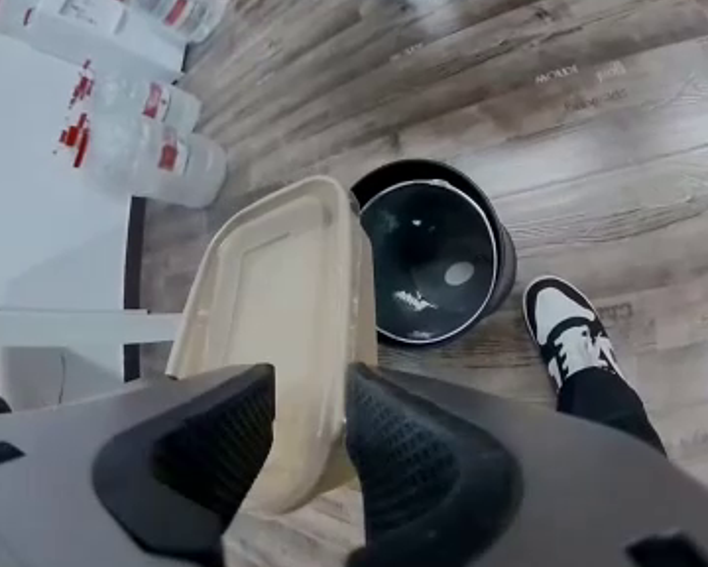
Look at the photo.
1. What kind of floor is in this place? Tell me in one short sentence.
It is a grayish-brown wood-look floor with some words printed on it.
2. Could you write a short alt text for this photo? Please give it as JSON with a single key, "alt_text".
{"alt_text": "A gripper holds a beige lidded container beside a round black bin, with a person's black and white sneaker and large clear bottles nearby."}
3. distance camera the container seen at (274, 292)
15.7 cm
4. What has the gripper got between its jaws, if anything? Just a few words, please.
A beige rectangular container with a lid
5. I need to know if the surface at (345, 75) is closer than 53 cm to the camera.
No
